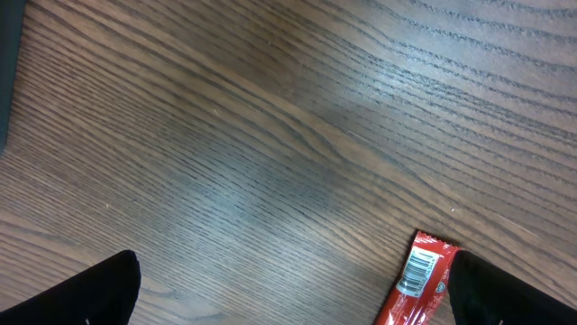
- further back: pixel (143, 88) or pixel (355, 273): pixel (355, 273)
- pixel (112, 150) distance to camera (cm): 18
- pixel (91, 160) distance to camera (cm): 18
- camera-to-pixel (332, 268) distance (cm): 19
